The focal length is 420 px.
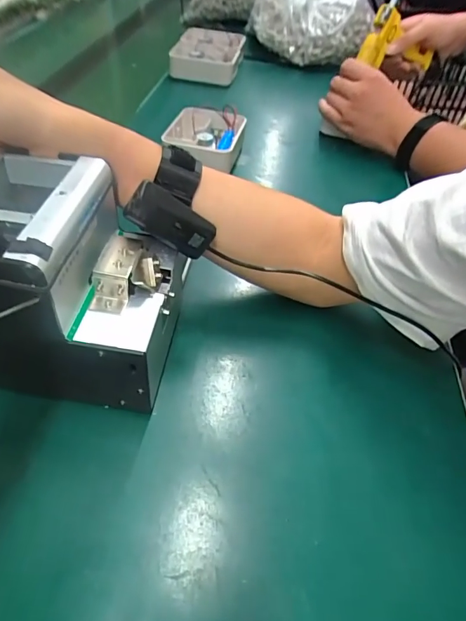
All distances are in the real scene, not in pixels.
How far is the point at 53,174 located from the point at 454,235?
0.291m

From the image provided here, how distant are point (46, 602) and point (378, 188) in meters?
0.613

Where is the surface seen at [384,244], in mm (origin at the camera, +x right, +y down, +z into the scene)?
(112, -50, 323)

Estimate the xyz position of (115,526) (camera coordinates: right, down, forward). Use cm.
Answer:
(-7.7, 14.2, 27.4)

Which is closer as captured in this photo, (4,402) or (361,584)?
(361,584)

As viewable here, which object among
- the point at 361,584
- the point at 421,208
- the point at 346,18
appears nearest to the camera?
the point at 361,584

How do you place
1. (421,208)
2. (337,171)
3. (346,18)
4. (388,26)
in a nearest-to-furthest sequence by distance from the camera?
1. (421,208)
2. (337,171)
3. (388,26)
4. (346,18)

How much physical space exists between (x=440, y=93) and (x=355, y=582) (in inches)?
31.95

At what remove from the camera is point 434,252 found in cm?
30.1

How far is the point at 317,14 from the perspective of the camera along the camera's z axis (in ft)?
2.931

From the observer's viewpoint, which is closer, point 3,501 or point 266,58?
point 3,501

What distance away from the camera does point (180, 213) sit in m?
0.315

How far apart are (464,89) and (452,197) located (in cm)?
65.4

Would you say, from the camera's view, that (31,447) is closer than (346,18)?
Yes

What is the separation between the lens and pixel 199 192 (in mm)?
341

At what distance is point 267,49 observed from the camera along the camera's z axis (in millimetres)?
976

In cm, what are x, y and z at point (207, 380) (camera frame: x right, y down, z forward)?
(-2.2, 5.9, 35.8)

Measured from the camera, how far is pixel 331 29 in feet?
2.877

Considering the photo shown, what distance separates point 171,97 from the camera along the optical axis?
0.880 meters

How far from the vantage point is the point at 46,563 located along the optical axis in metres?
0.253

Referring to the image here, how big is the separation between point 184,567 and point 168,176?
27.7cm

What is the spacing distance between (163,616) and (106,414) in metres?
0.139

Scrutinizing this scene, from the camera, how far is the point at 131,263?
0.297 metres
